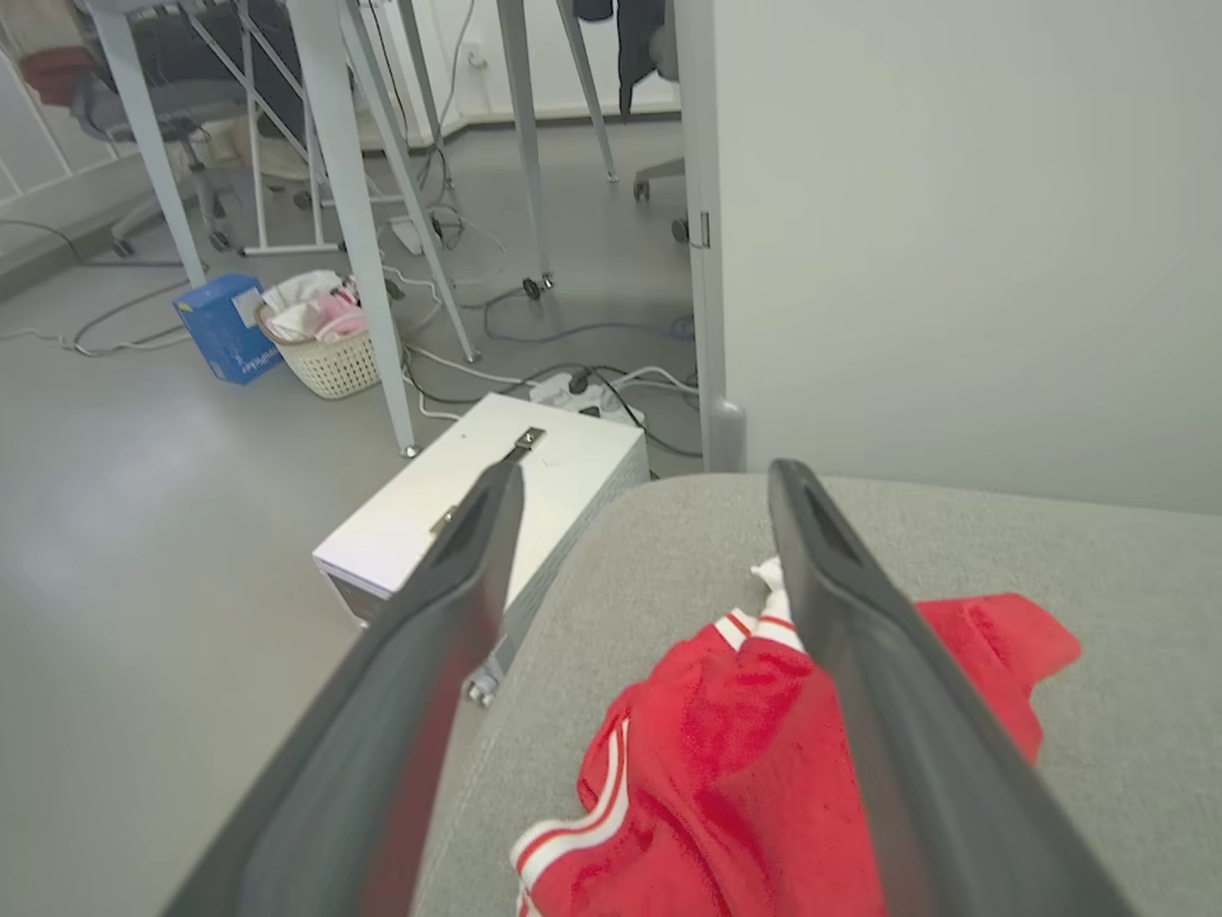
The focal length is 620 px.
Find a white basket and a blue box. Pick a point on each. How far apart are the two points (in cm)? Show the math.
White basket: at (334, 367), depth ≈ 120.0 cm
Blue box: at (220, 303), depth ≈ 127.1 cm
Offset across the image ≈ 30.6 cm
Depth offset = 127.1 - 120.0 = 7.1 cm
Total distance = √(offset across the image² + depth offset²) = √(30.6² + 7.1²) = 31.4 cm
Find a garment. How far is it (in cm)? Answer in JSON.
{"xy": [718, 832], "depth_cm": 19.4}
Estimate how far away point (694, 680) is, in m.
0.260
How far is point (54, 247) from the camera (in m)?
2.111
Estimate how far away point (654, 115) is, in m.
2.825
